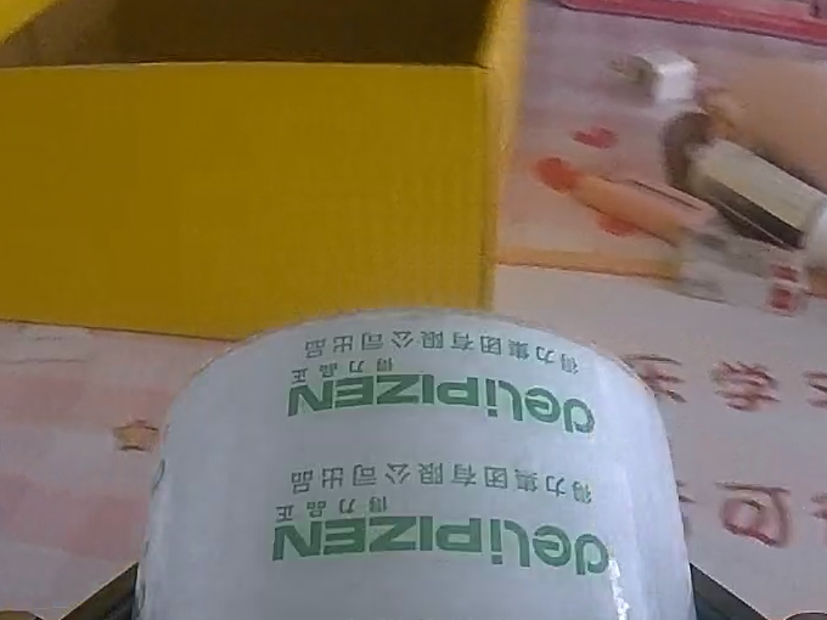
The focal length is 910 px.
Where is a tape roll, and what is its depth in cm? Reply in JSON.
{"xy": [416, 556], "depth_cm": 8.8}
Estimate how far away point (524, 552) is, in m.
0.090
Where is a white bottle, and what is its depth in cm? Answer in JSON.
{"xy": [788, 209], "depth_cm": 37.9}
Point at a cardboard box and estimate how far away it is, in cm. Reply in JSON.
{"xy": [186, 128], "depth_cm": 29.7}
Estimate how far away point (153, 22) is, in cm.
49.1
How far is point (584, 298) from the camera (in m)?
0.372
